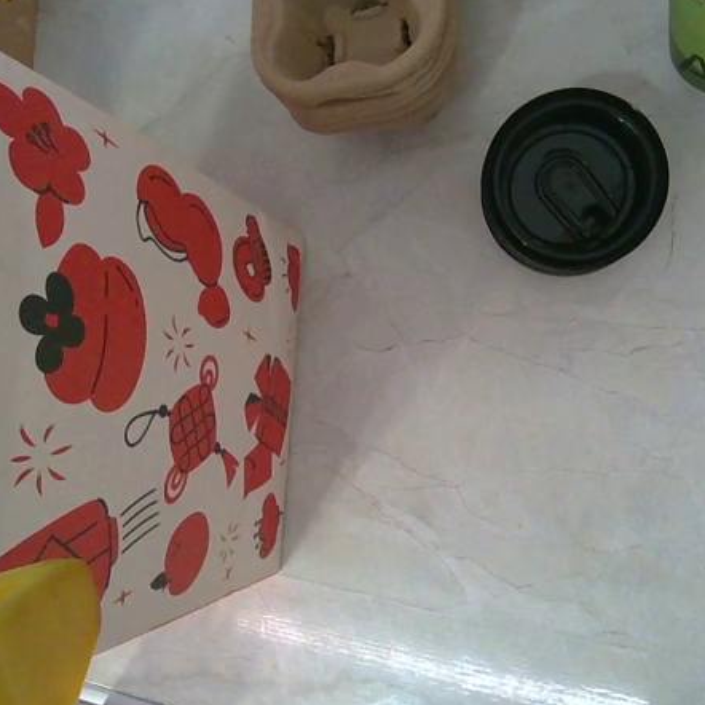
Someone wants to drag the black lid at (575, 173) to the brown cup carrier. Do they drag it right or left in the picture?
A. right
B. left

B

Direction in the image for moving the brown cup carrier to the black lid? Pick up or down.
A. up
B. down

B

